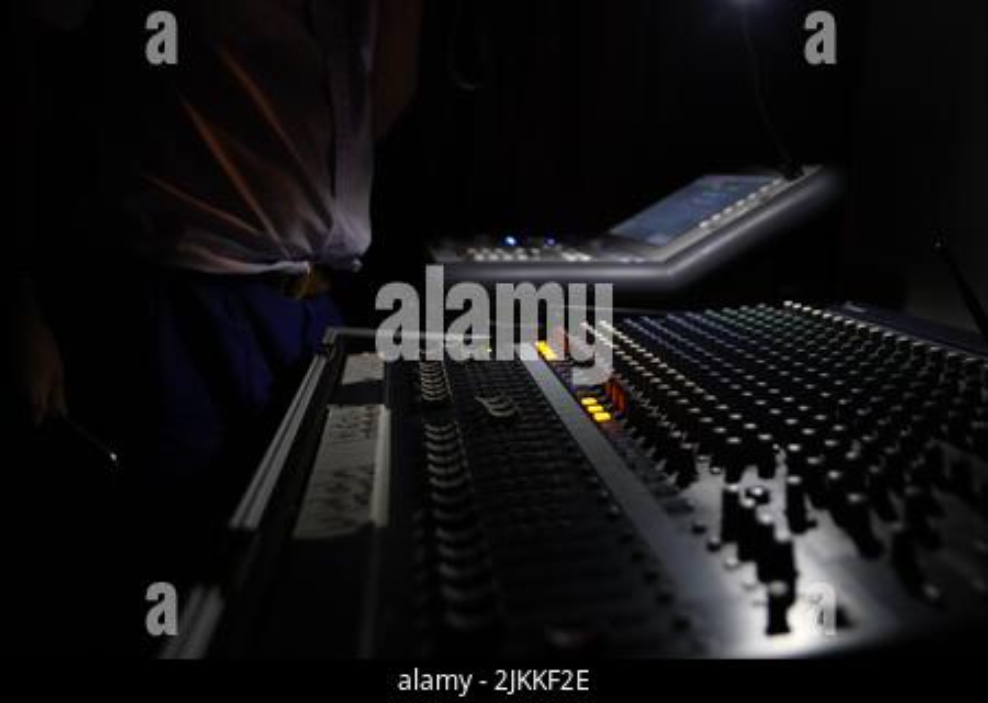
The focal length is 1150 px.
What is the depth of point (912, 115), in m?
1.536
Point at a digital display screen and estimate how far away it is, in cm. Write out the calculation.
Position in the image: (690, 207)
Edge pixels: (613, 233), (773, 176)
Apparent size = √((773 - 613)² + (233 - 176)²) = 170 px
Physical size ≈ 25.0 cm
Distance from the camera = focal length × physical size / apparent size = 1150 × 25.0 / 170 = 169.1 cm
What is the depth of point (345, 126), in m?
1.553
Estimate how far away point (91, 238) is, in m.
1.405
